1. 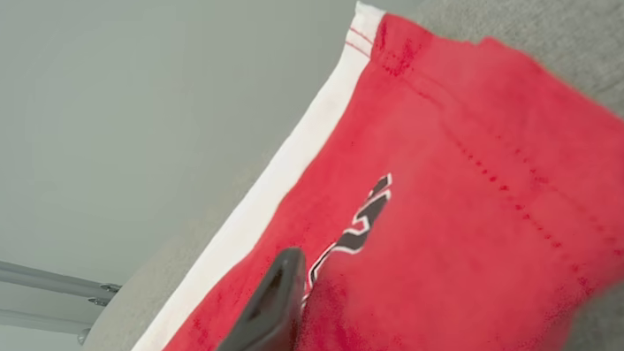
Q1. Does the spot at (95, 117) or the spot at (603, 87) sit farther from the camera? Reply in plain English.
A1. Between the spot at (95, 117) and the spot at (603, 87), the more distant from the lens is the spot at (95, 117).

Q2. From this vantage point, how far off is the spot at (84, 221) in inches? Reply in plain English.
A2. The spot at (84, 221) sits 33.3in from the camera.

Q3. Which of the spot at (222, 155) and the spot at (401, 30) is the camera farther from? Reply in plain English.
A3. Comparing the spot at (222, 155) with the spot at (401, 30), the object at greater depth is the spot at (222, 155).

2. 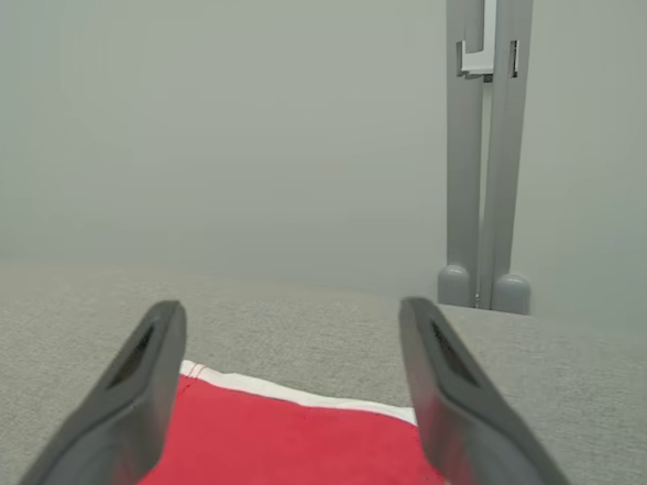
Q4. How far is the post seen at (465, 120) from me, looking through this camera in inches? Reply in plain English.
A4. The camera is separated from the post seen at (465, 120) by 24.1in.

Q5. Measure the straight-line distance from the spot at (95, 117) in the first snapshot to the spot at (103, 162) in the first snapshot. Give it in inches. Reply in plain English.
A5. The straight-line distance between the spot at (95, 117) in the first snapshot and the spot at (103, 162) in the first snapshot is 4.0in.

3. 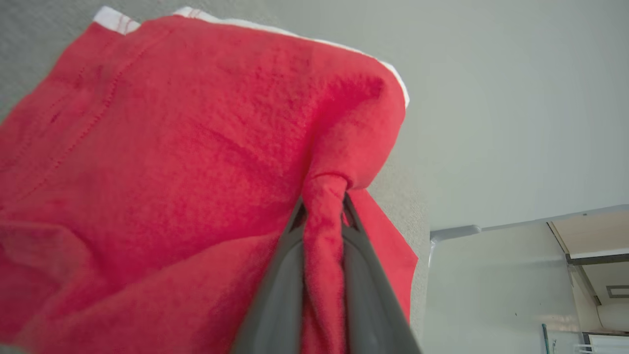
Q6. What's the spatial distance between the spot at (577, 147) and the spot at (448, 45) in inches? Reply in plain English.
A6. From the spot at (577, 147) to the spot at (448, 45) it is 13.6in.

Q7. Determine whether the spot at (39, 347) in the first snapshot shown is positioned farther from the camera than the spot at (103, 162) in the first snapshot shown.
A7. yes

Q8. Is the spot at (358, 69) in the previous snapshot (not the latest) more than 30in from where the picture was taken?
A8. no

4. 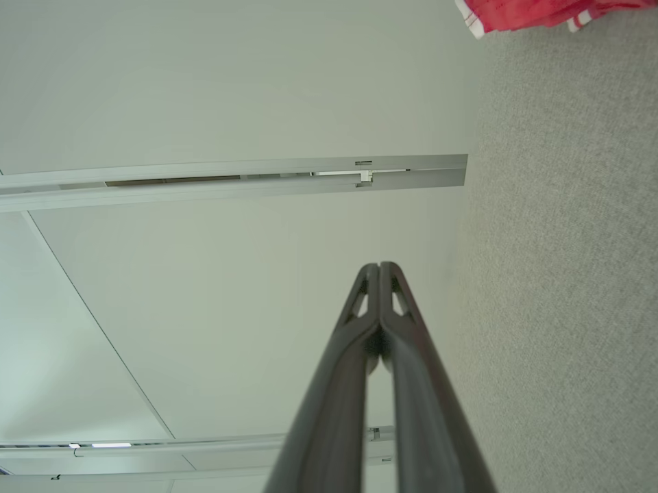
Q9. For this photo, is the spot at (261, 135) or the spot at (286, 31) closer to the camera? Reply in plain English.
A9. Comparing how far the spot at (261, 135) and the spot at (286, 31) are from the camera, the nearer is the spot at (286, 31).

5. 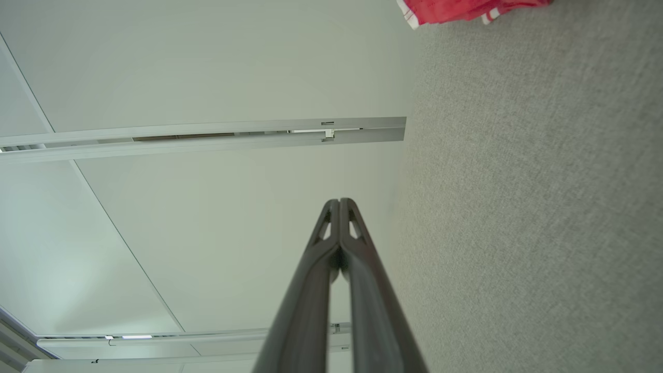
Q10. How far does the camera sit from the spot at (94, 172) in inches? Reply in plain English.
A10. The estimated depth of the spot at (94, 172) from the camera is 28.7in.

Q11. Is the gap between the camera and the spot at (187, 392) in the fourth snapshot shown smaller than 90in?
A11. yes

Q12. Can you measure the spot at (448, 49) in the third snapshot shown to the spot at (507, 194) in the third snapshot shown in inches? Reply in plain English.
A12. The spot at (448, 49) in the third snapshot shown and the spot at (507, 194) in the third snapshot shown sit about 16.7in from each other.

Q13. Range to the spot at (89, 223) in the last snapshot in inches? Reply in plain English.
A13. The camera depth at the spot at (89, 223) in the last snapshot is 32.6in.

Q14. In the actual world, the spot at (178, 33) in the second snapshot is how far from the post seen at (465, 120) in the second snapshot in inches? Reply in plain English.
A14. The distance from the spot at (178, 33) in the second snapshot to the post seen at (465, 120) in the second snapshot is 14.7in.

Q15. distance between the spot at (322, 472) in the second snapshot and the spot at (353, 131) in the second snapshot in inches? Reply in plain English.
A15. Taking depth into account, the spot at (322, 472) in the second snapshot and the spot at (353, 131) in the second snapshot are 19.8in apart.

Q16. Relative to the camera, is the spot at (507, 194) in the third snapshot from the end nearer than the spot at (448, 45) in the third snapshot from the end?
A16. no

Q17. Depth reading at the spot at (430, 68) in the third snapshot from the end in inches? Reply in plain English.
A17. Along the camera's viewing axis, the spot at (430, 68) in the third snapshot from the end is 19.3in out.

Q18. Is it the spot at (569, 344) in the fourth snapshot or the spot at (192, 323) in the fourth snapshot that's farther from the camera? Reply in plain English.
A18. Depth comparison of the spot at (569, 344) in the fourth snapshot and the spot at (192, 323) in the fourth snapshot: the farther is the spot at (192, 323) in the fourth snapshot.

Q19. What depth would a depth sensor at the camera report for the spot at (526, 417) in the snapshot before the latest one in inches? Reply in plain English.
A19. The estimated depth of the spot at (526, 417) in the snapshot before the latest one from the camera is 9.8in.

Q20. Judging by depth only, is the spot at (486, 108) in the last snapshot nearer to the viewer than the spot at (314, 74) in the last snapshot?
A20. yes

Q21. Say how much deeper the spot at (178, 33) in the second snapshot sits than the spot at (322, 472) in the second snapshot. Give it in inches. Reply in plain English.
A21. The extra depth of the spot at (178, 33) in the second snapshot over the spot at (322, 472) in the second snapshot is 18.8in.

